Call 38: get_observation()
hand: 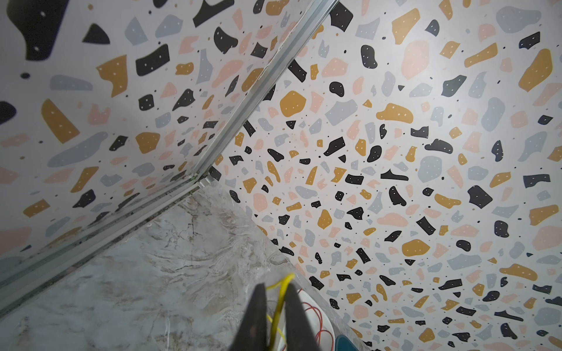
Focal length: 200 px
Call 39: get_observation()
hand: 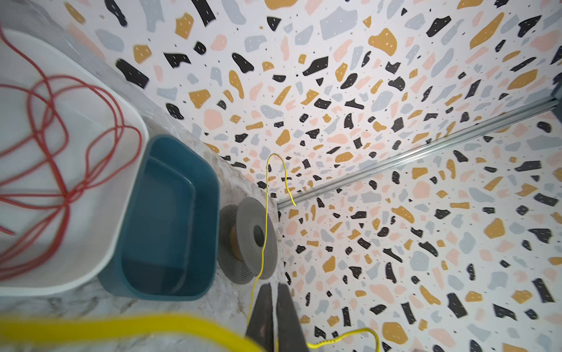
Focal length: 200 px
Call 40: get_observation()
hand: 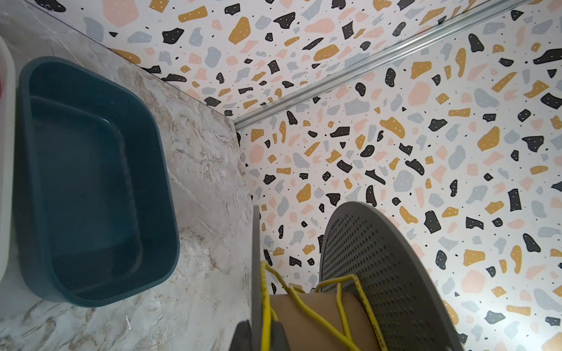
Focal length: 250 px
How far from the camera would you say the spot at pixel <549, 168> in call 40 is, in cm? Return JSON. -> {"estimate_cm": 68.6}
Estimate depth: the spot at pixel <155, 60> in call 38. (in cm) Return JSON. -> {"estimate_cm": 23.2}
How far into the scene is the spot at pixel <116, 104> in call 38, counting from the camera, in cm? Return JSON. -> {"estimate_cm": 23.6}
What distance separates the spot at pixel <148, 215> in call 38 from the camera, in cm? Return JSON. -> {"estimate_cm": 43.7}
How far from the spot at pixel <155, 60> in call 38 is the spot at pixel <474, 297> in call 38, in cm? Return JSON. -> {"estimate_cm": 88.2}
